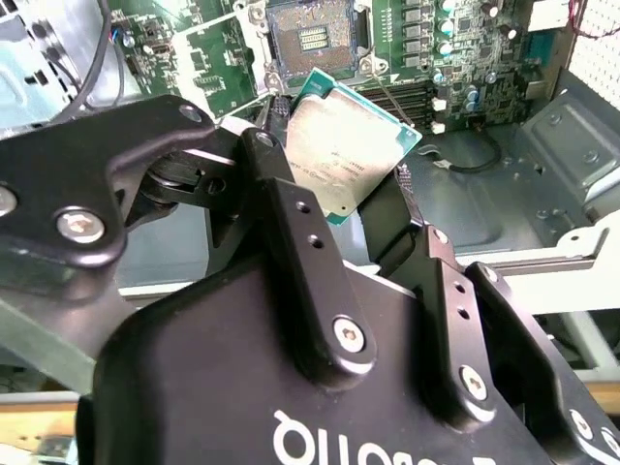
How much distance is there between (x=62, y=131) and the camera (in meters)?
0.074

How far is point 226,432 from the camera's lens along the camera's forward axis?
0.172 feet

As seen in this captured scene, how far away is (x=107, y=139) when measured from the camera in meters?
0.079

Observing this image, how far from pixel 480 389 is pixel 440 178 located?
234 millimetres

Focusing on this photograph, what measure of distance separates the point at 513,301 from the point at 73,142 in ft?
0.405

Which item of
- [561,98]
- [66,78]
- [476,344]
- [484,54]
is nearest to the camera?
[476,344]

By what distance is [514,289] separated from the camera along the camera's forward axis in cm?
22.5

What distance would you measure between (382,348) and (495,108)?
0.292 meters

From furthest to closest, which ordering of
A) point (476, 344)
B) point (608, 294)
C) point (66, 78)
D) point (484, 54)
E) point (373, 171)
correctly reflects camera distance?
1. point (66, 78)
2. point (484, 54)
3. point (608, 294)
4. point (373, 171)
5. point (476, 344)

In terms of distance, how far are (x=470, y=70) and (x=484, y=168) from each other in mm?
76

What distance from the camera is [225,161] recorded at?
0.353 ft

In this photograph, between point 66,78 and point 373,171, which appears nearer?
point 373,171

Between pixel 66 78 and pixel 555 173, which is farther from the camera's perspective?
pixel 66 78

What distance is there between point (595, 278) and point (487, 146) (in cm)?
12.6

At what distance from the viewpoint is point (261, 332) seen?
0.067m

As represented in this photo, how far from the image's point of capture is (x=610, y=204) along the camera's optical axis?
7.56 inches

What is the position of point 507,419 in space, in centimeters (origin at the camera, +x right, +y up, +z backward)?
(4.3, -4.1, -8.3)

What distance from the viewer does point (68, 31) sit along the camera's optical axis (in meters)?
0.287

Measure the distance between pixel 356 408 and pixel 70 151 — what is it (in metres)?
0.070

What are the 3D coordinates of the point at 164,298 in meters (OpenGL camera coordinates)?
(-0.025, -0.012, -0.067)

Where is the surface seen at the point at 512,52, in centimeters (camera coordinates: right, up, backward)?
(15.0, 13.0, -27.7)

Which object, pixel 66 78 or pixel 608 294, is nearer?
pixel 608 294

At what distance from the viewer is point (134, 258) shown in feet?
0.897
